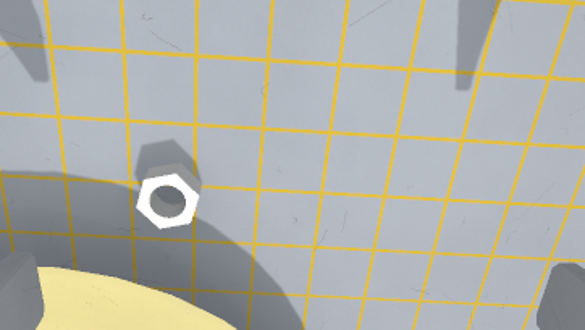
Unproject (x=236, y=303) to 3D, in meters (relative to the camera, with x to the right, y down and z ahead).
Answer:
(-0.019, 0.047, 0.153)

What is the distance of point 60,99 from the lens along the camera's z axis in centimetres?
12.1

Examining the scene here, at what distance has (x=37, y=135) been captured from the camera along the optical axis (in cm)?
12.5

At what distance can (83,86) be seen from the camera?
121 millimetres

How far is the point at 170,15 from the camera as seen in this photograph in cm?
11.6

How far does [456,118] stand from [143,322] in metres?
0.111

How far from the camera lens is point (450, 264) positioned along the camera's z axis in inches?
6.04

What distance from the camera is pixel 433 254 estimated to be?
5.96 inches

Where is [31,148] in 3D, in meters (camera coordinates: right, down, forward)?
(-0.075, -0.005, 0.126)

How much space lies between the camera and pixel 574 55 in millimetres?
130

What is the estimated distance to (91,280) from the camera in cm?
11.9

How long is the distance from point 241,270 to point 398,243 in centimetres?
5.1
